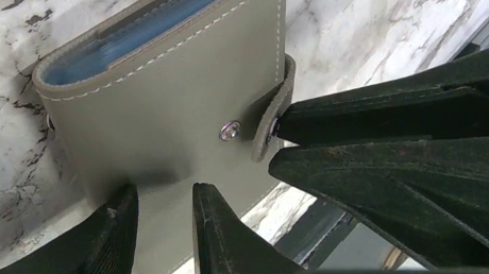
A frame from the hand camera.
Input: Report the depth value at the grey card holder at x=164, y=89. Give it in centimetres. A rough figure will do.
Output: about 12 centimeters
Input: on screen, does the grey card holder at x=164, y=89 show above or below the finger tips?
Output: above
